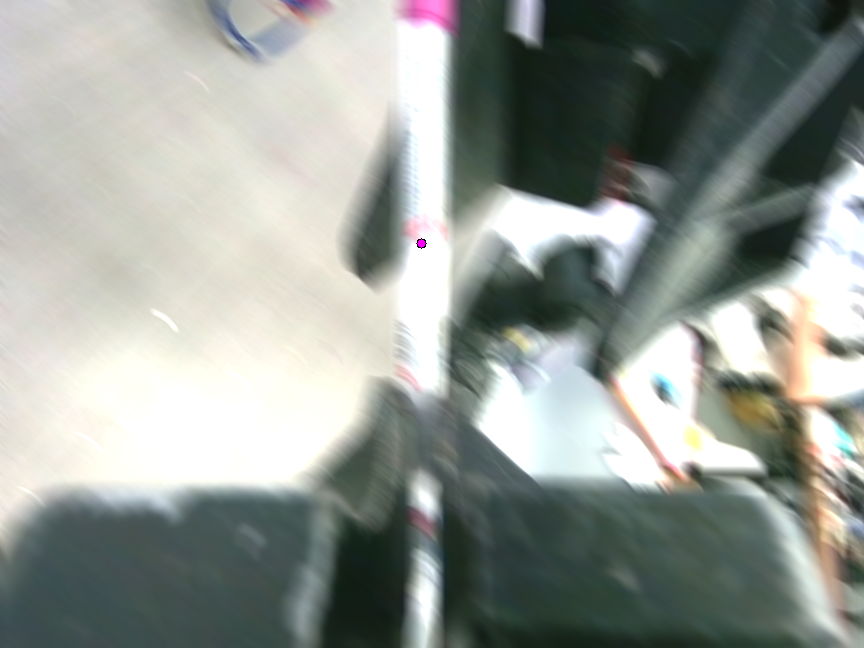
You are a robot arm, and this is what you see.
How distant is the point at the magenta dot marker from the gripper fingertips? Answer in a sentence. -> The point at the magenta dot marker is located 0.045 m from the end effector's fingertips.
